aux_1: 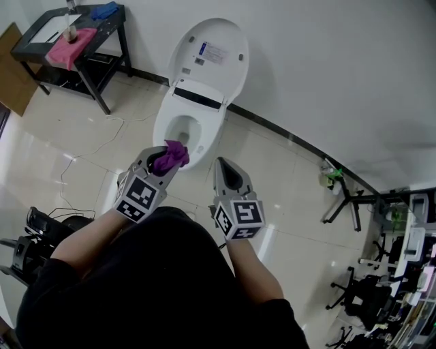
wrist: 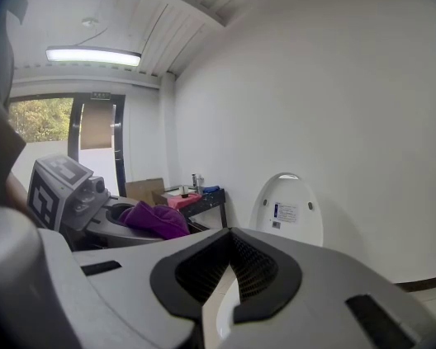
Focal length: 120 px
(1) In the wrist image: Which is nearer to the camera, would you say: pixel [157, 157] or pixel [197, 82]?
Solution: pixel [197, 82]
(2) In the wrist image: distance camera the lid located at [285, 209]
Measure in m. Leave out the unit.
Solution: 0.63
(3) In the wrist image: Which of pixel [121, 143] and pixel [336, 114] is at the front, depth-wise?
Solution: pixel [336, 114]
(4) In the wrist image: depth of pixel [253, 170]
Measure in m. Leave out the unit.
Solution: 1.00
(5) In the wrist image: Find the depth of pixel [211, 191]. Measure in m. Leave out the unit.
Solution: 1.21
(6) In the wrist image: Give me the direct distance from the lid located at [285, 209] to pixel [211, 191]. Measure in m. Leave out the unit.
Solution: 0.72
